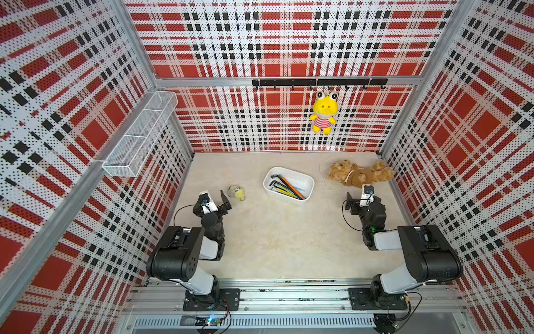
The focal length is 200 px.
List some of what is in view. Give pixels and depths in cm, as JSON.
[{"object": "orange handled hex key", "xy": [283, 179], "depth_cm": 109.1}, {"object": "long black hex key", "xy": [287, 189], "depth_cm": 105.7}, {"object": "yellow handled hex key", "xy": [279, 190], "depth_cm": 106.0}, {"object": "white plastic storage box", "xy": [291, 186], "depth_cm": 106.6}, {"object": "yellow frog plush toy", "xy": [325, 105], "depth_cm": 93.1}, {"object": "brown teddy bear", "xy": [344, 171], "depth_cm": 103.0}]
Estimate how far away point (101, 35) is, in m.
0.657
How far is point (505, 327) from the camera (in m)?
0.611
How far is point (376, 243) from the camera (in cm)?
68.2
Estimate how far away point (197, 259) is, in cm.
50.8
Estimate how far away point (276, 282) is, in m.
0.820
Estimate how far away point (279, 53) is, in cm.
83.8
